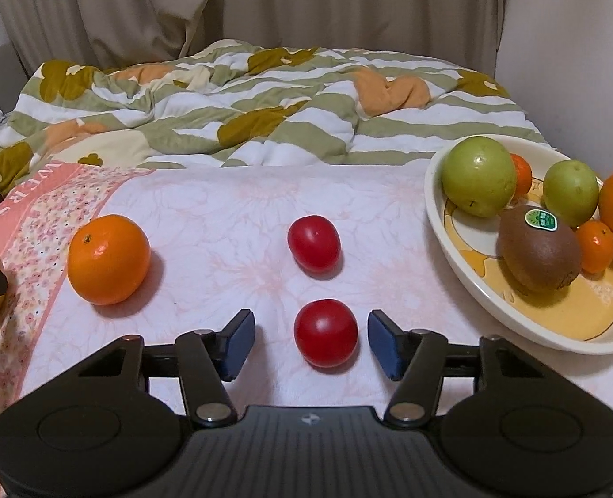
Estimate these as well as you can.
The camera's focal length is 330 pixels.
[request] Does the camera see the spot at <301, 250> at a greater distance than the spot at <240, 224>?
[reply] Nope.
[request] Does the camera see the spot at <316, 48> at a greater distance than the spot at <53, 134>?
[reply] Yep.
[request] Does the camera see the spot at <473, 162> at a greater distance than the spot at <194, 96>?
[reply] Nope.
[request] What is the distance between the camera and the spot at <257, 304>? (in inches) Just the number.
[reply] 7.3
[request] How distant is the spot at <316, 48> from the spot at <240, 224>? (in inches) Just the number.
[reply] 41.3
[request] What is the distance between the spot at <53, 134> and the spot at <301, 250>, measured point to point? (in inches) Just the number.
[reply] 35.6
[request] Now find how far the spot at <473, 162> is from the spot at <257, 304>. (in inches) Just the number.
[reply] 6.4
